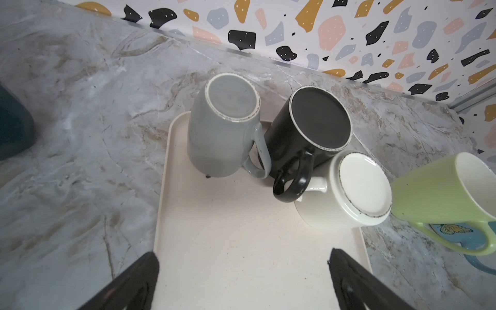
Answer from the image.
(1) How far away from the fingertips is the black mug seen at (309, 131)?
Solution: 13 cm
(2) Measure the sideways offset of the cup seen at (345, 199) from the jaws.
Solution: right 10 cm
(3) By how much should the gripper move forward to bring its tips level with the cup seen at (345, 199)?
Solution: 8 cm
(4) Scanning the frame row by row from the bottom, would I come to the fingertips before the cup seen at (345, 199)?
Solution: yes
